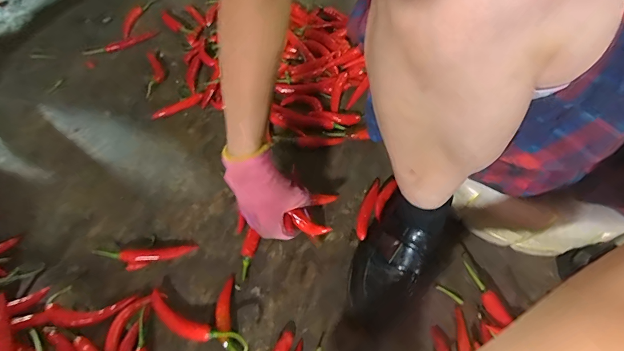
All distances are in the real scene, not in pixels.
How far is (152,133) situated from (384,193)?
0.44 meters

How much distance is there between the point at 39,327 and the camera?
498 millimetres

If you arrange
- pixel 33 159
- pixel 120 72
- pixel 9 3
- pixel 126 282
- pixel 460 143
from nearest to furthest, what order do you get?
pixel 460 143, pixel 126 282, pixel 33 159, pixel 120 72, pixel 9 3

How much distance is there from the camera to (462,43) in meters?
0.20

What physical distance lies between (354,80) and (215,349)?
1.803ft

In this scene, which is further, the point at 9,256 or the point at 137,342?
the point at 9,256

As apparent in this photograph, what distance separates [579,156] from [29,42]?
43.31 inches

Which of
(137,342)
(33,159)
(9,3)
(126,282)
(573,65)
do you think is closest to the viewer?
(573,65)

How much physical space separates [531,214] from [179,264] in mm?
477

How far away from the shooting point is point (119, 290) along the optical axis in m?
0.53

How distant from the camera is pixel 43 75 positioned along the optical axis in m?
0.81

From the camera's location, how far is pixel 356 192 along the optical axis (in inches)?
25.25

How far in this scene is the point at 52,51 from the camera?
86.7 cm

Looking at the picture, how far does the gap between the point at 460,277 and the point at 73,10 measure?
1.12 m

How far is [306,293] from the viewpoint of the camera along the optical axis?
0.52 m

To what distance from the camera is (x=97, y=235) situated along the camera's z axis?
57.5 cm

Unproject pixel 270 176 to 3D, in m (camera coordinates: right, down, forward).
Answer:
(-0.047, 0.001, 0.426)

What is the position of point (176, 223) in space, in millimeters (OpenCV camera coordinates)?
(-212, 74, 590)

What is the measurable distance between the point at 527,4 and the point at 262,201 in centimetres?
31.9

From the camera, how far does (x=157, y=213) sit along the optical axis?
23.75 inches

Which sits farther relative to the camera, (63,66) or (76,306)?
(63,66)

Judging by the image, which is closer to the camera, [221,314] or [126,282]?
[221,314]

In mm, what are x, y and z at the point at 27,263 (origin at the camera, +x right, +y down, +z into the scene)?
(-413, 128, 548)
